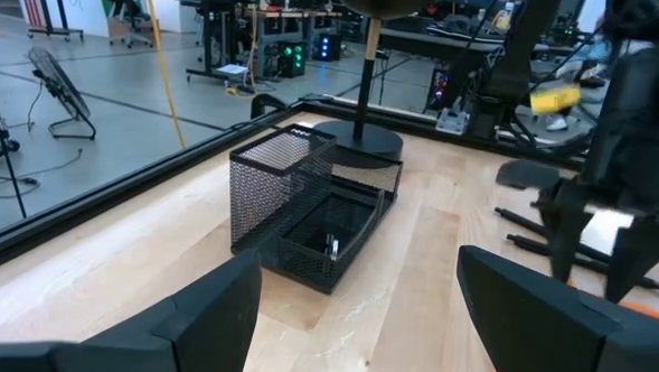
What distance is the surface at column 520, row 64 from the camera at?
around 60.2 centimetres
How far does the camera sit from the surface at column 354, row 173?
around 49.0 centimetres
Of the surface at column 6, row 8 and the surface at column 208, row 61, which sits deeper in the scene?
the surface at column 6, row 8
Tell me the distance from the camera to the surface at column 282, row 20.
around 511.5 centimetres
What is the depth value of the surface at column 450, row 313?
around 30.1 centimetres
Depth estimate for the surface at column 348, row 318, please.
around 28.3 centimetres
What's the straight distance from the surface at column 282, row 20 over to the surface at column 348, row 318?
around 544.6 centimetres
